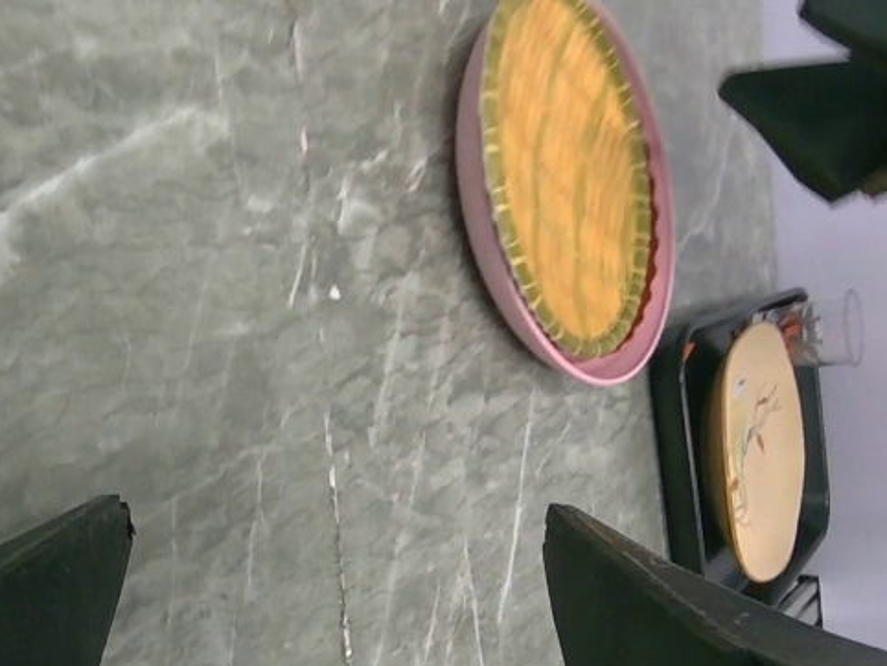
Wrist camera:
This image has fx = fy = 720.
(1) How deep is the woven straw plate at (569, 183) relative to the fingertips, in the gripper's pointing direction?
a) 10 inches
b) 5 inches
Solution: a
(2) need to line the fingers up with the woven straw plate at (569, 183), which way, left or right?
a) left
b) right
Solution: b
